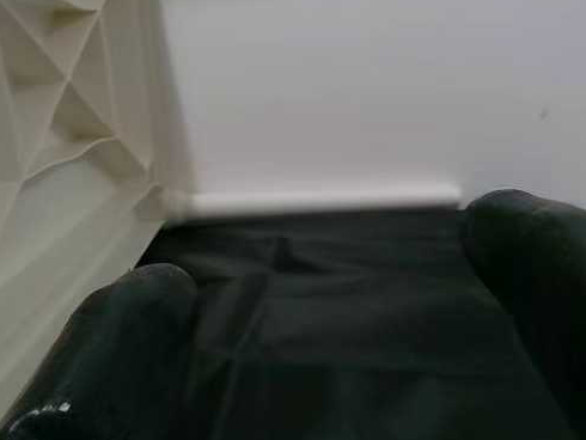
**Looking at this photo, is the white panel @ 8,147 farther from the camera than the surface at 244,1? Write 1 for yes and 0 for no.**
0

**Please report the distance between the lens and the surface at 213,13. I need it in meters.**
0.551 meters

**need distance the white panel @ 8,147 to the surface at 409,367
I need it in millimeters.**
296 millimeters

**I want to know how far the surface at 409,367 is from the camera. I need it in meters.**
0.358 meters

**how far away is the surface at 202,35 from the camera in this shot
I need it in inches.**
22.0 inches

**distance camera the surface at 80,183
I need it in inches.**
15.8 inches

